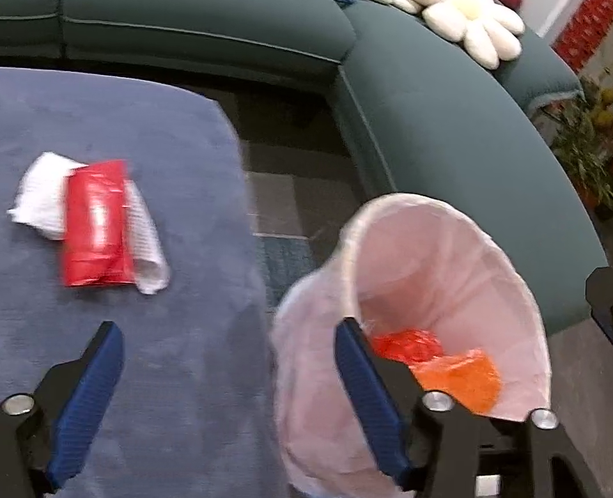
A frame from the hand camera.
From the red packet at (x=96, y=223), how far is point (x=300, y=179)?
86.7 cm
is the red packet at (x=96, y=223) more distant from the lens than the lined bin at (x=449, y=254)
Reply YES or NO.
NO
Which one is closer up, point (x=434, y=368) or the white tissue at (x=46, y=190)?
The white tissue at (x=46, y=190)
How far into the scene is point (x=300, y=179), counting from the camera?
108.5 cm
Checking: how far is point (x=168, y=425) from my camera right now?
23.2 cm
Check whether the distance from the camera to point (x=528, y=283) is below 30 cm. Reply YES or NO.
NO
